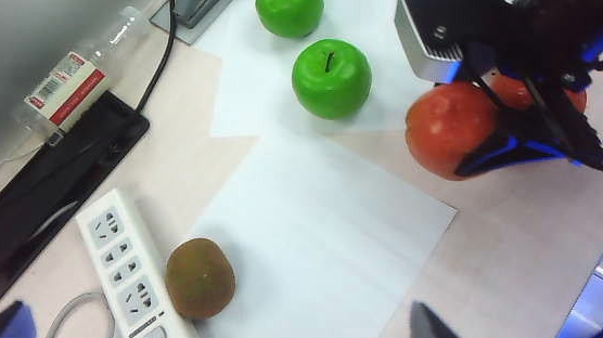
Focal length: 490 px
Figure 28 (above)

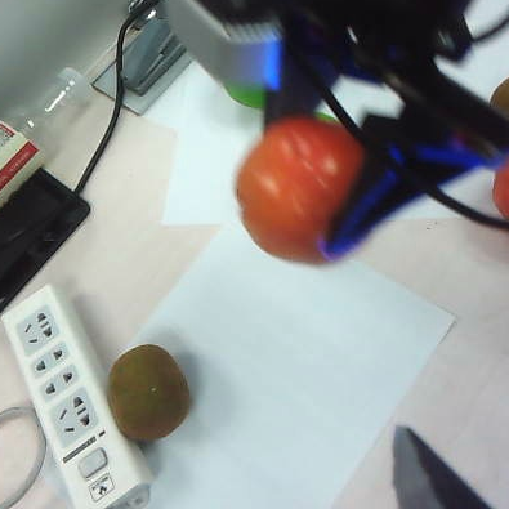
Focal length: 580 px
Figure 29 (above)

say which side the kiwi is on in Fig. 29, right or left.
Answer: left
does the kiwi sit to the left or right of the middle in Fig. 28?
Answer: left
